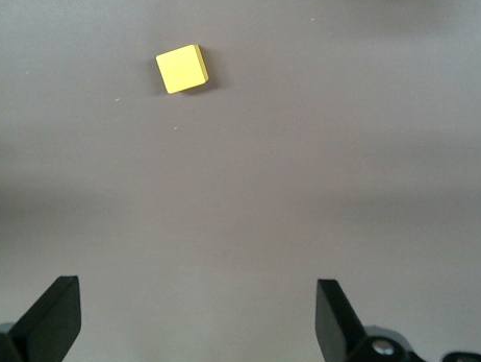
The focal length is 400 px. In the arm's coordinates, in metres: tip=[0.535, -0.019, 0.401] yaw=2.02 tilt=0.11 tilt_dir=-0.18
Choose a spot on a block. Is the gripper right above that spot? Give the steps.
Block: at (182, 70)
Spot straight below the gripper: (236, 127)
Offset right in the image ≈ -0.063 m
Offset up in the image ≈ 0.078 m
Image right, in the arm's axes = (cos(yaw), sin(yaw)) = (cos(2.02), sin(2.02)) = (-0.434, 0.901)
Image up, in the arm's axes = (-sin(yaw), cos(yaw)) = (-0.901, -0.434)
Move = offset right × image right + offset up × image up = -0.063 × (-0.434, 0.901) + 0.078 × (-0.901, -0.434) = (-0.043, -0.091) m
New position = tip + move = (0.535, -0.019) + (-0.043, -0.091) = (0.492, -0.110) m
Distance to move = √((-0.043)² + (-0.091)²) = 0.101 m
Lined up (within 0.02 m)? 0.101 ≥ 0.02, so no
